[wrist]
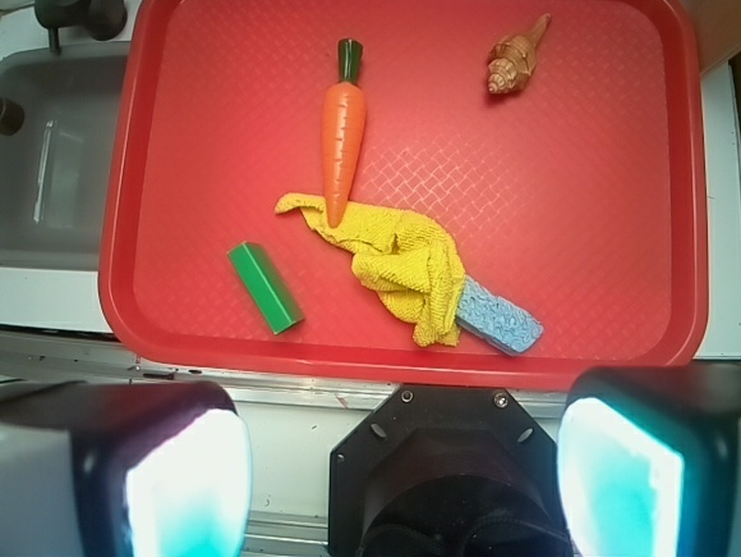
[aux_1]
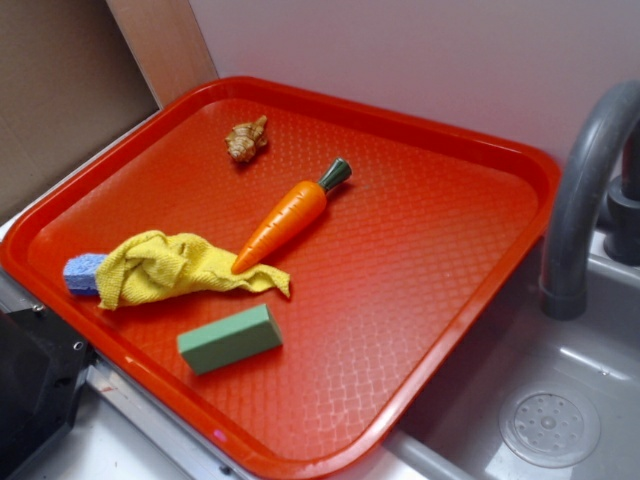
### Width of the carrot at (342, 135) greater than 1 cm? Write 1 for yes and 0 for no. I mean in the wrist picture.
1

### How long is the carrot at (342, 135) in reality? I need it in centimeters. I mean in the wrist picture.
11.8 cm

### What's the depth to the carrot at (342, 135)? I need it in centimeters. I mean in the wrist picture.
27.2 cm

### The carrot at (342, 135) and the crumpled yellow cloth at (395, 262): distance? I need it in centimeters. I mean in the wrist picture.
9.1 cm

